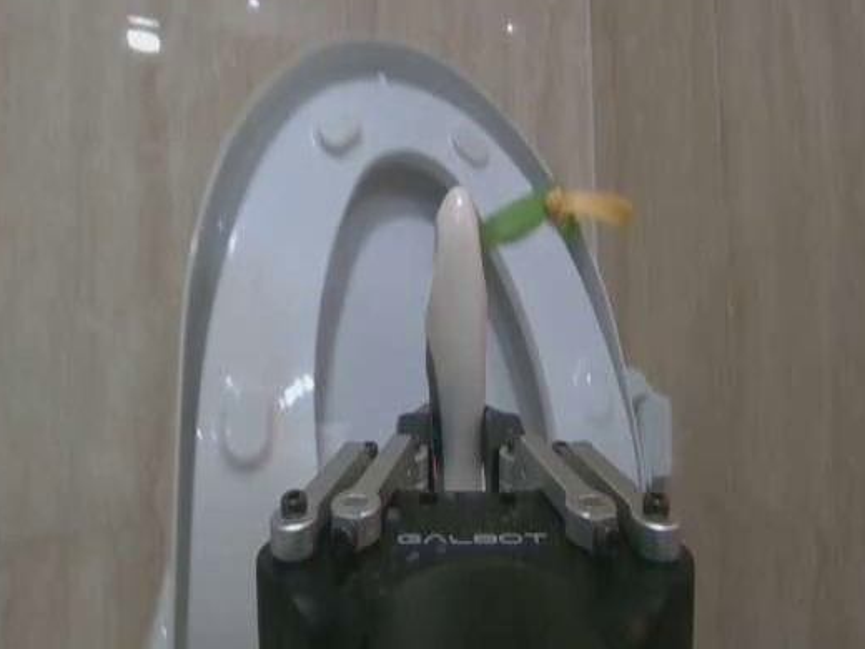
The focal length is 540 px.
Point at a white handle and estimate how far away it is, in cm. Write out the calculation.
Location: (456, 318)
Opposite edges: (428, 338), (484, 338)
Span in the image = 484 - 428 = 56 px
Actual span ≈ 1.9 cm
Depth = focal length * actual span / span in the image = 540 * 1.9 / 56 = 18.3 cm
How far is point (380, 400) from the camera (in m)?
0.480
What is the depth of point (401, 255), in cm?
52.0
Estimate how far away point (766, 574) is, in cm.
82.8
